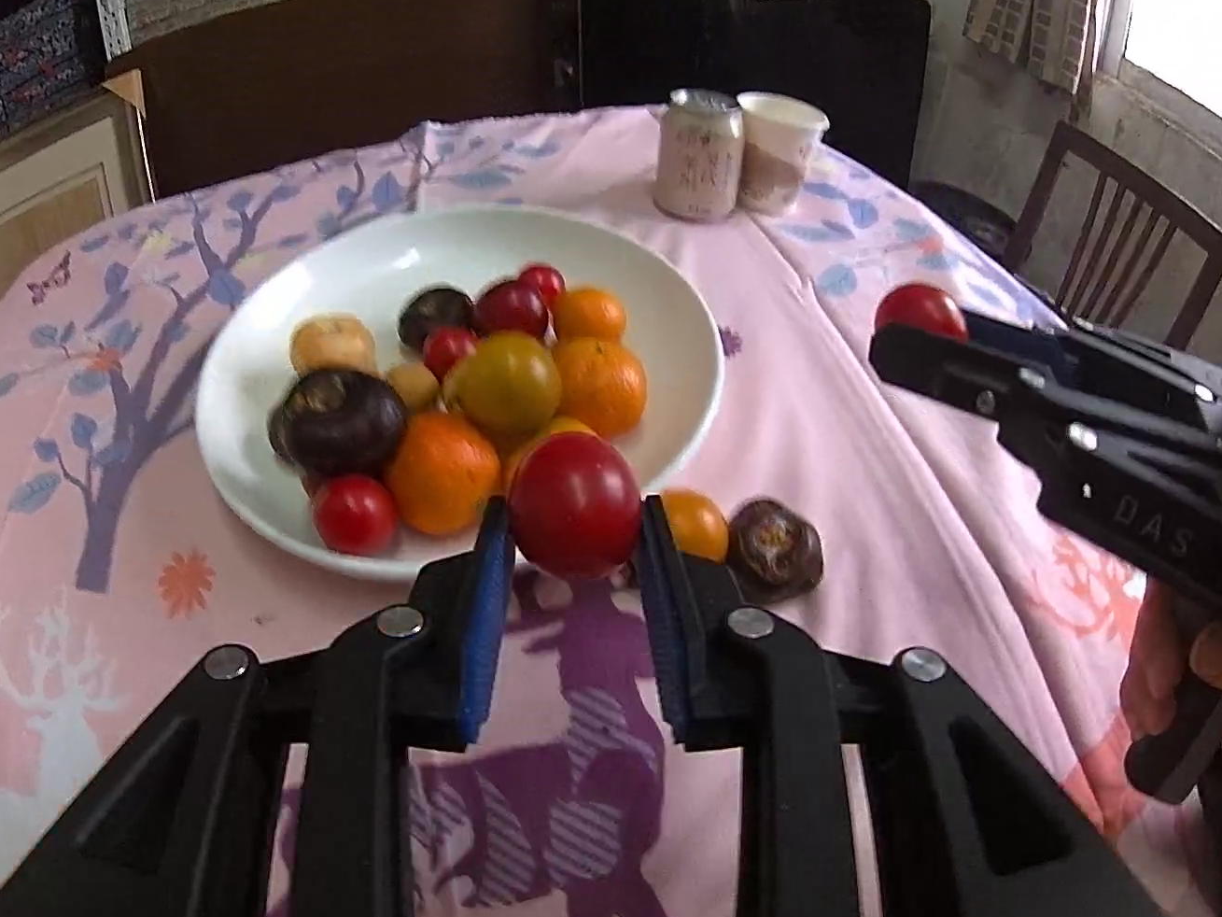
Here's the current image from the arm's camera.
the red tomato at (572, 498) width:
2.6 centimeters
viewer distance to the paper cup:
37.7 centimeters
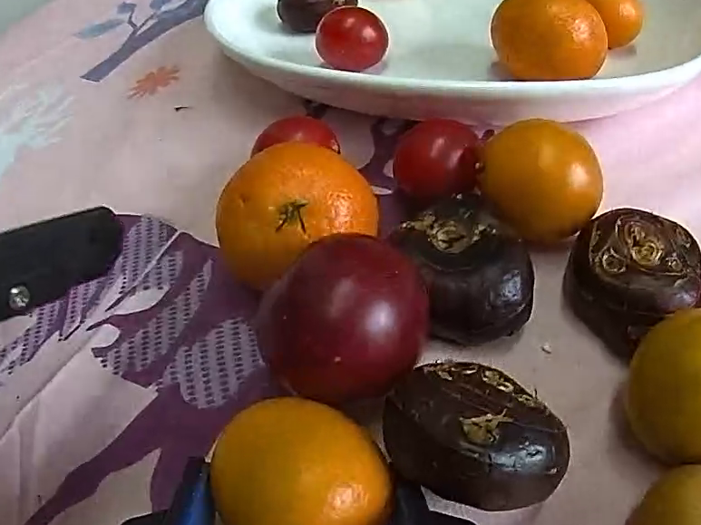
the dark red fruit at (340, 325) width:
3.7 centimeters
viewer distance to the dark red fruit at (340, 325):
10.9 centimeters
